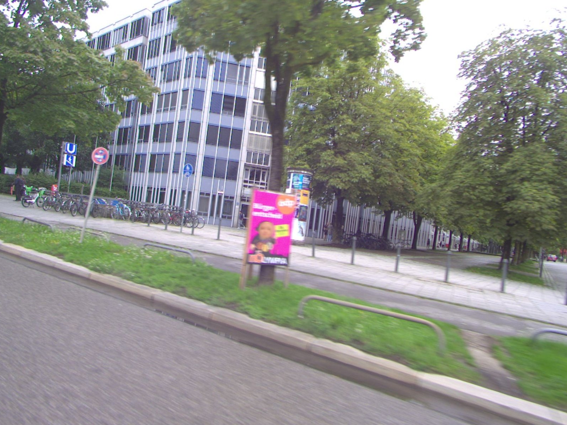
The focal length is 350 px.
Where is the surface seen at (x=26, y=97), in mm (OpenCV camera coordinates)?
(-8603, -3684, 11575)

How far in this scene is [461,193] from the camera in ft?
62.5

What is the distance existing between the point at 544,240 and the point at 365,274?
11995 millimetres

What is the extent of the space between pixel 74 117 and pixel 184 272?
285 inches

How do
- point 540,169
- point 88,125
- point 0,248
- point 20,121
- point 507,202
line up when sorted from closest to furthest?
point 0,248 → point 20,121 → point 88,125 → point 540,169 → point 507,202

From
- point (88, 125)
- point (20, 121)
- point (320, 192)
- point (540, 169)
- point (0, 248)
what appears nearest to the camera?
point (0, 248)

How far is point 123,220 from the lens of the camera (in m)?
18.4

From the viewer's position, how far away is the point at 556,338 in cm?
585

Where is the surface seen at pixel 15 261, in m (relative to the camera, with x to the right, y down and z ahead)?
(-5.98, 1.05, 7.63)

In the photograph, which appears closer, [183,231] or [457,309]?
[457,309]

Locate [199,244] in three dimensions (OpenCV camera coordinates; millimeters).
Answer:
(-3039, 1113, 12563)

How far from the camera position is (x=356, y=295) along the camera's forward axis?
23.8ft

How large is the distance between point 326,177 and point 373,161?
3378mm

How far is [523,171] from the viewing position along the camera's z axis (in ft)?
50.6

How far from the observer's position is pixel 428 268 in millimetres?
15221

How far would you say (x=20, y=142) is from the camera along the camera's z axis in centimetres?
3797

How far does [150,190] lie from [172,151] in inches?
196

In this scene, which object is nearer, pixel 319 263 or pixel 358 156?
pixel 319 263

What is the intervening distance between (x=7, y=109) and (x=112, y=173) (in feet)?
93.9

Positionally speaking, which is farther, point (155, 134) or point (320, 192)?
point (155, 134)

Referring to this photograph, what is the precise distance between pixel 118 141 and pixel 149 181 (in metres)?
8.75

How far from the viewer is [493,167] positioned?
1729 cm

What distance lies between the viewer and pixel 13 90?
35.8 ft
